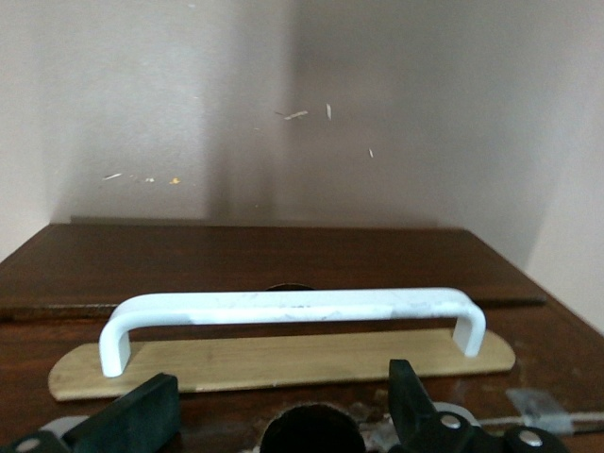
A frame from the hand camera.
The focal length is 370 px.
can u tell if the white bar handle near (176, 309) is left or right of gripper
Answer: Left.
